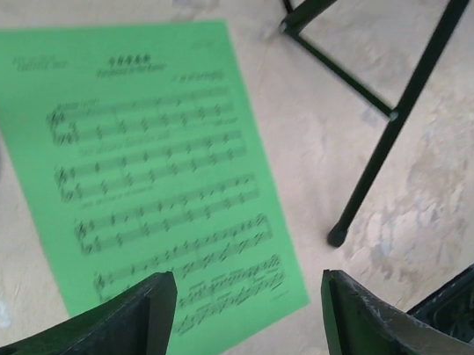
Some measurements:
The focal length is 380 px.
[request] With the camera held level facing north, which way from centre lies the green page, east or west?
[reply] West
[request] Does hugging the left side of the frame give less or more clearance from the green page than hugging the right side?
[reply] Less
